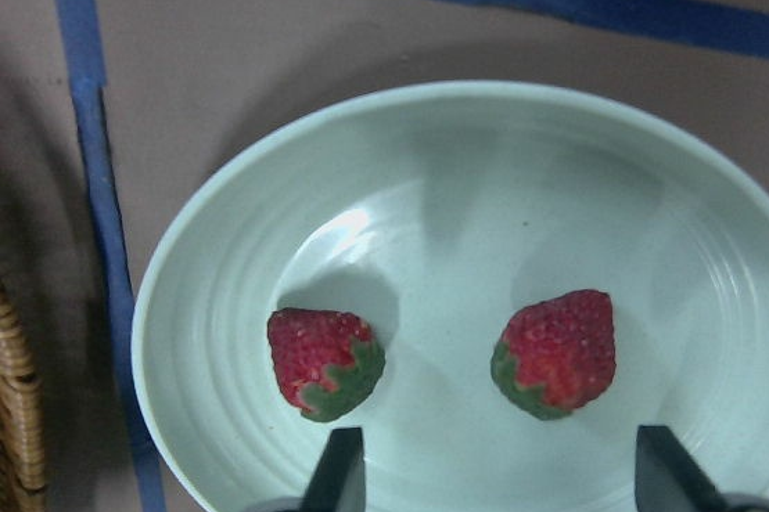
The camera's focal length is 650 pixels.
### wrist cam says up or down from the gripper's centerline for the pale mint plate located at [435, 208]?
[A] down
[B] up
B

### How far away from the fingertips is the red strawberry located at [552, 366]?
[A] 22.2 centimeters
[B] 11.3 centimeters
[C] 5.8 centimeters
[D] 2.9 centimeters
D

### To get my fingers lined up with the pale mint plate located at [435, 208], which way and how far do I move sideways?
1.7 centimeters left

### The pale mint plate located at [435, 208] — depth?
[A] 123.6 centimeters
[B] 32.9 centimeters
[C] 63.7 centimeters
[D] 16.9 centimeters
D

